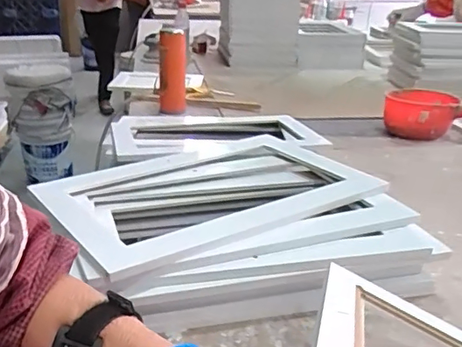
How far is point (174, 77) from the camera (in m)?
1.306
